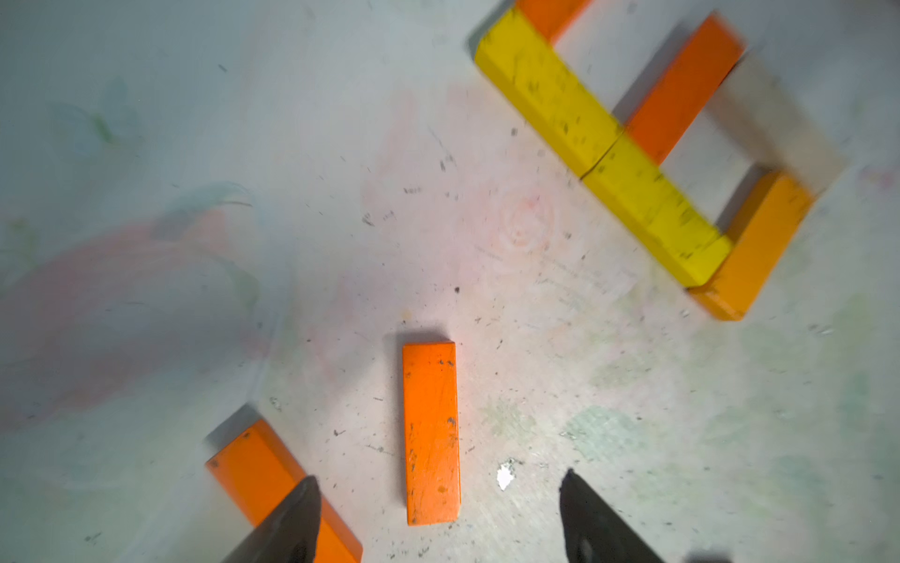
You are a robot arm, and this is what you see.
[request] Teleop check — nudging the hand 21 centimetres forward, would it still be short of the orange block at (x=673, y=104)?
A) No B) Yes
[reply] A)
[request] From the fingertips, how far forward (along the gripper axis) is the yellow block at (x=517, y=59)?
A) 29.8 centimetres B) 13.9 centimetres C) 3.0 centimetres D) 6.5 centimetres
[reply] B)
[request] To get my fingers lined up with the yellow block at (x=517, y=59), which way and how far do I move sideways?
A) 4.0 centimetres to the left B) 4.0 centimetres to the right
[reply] B)
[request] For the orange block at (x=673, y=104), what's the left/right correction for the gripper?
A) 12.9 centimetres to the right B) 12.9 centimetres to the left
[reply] A)
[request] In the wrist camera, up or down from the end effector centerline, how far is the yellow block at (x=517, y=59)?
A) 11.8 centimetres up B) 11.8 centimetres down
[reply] A)
